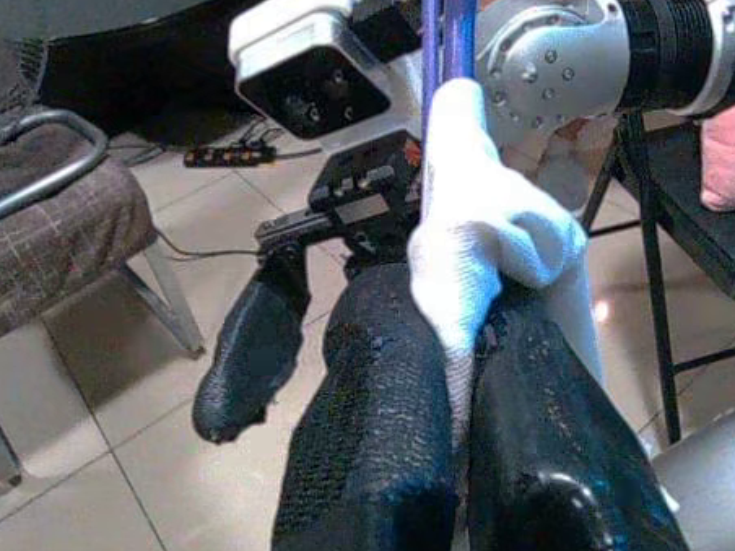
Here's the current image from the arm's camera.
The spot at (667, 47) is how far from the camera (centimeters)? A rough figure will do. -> 27
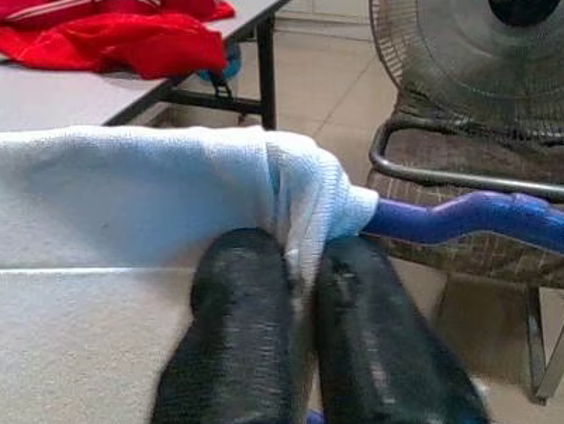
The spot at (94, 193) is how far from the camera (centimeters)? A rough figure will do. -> 10
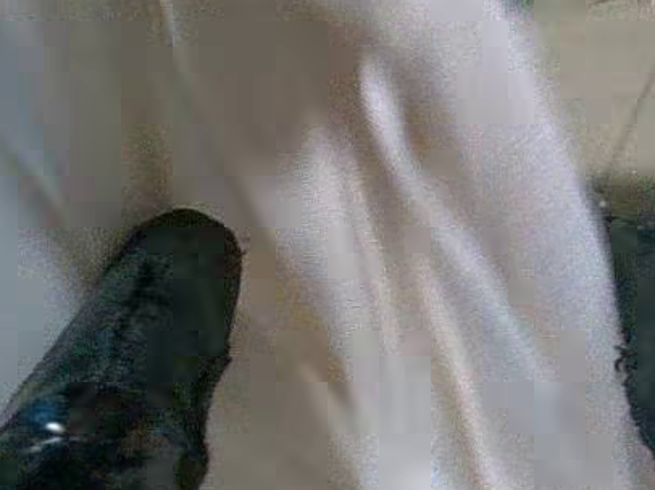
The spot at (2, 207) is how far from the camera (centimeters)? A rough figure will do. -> 8
